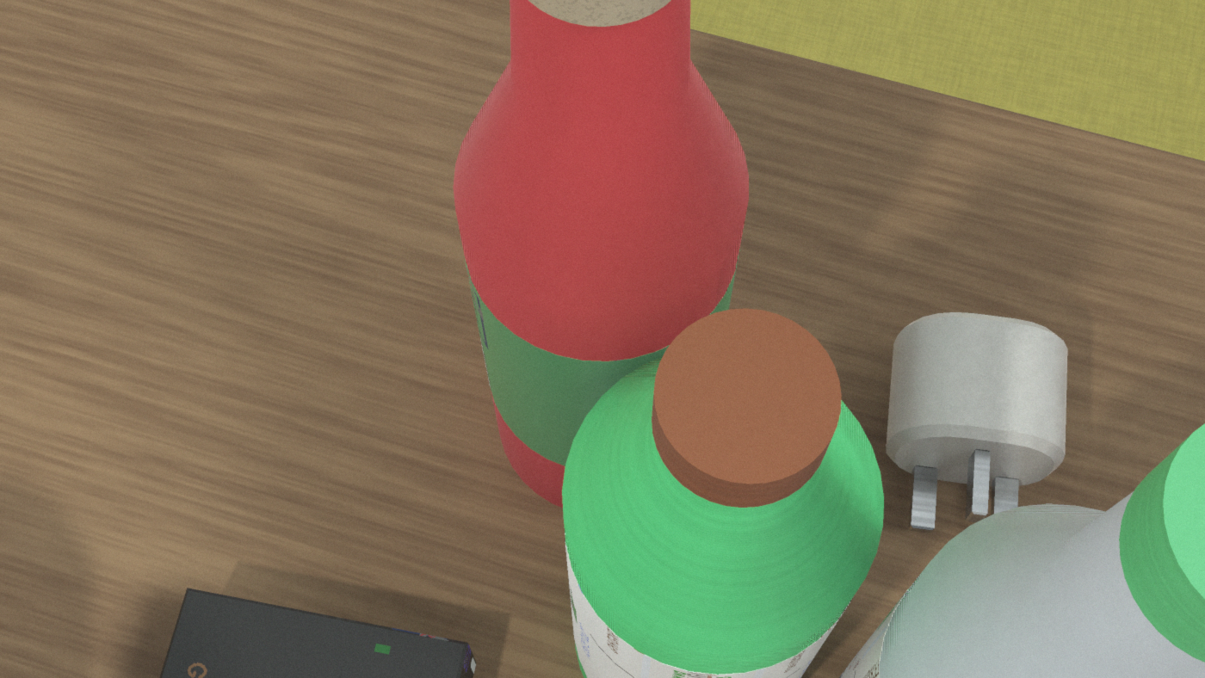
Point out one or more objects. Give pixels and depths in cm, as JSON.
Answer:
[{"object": "plug", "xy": [975, 409], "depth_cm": 39.0}]

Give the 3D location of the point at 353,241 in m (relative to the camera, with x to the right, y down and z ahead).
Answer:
(-0.075, -0.029, 0.454)

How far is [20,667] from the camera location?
1.329 feet

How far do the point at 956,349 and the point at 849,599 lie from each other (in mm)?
131

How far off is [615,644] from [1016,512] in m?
0.086

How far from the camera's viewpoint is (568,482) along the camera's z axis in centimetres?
29.0

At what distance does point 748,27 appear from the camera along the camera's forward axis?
5.107ft

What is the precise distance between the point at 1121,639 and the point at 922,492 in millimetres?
206

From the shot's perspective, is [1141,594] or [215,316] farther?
[215,316]

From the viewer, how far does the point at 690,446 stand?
9.35 inches

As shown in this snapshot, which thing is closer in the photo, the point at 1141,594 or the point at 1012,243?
the point at 1141,594

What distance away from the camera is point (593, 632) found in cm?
32.2

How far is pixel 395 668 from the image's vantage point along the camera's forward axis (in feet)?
1.236

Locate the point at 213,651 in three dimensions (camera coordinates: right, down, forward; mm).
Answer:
(-98, 79, 379)

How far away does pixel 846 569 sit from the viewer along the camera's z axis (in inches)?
10.97

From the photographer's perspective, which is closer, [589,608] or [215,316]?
[589,608]

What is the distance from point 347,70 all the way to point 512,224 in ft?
0.701

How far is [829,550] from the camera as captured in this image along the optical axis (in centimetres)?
27.1
